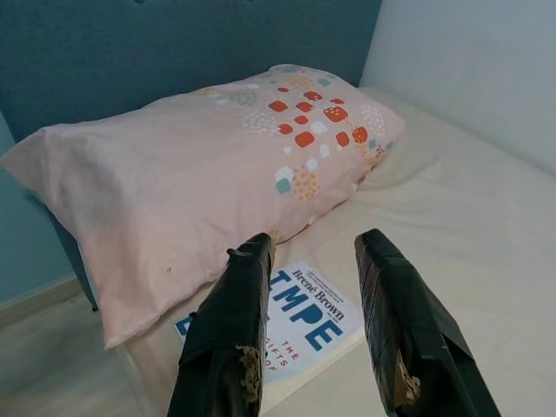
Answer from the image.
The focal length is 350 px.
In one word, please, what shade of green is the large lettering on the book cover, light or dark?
Blue
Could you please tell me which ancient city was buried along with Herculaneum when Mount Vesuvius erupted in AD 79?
Pompeii
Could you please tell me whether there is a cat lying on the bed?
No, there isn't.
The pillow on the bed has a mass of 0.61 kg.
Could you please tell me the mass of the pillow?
0.61 kg
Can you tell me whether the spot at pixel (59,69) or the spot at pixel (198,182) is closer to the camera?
The spot at pixel (198,182)
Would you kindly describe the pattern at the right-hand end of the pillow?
It has clusters of rounded spots and dotted shapes in red-orange, white, teal and pale orange.
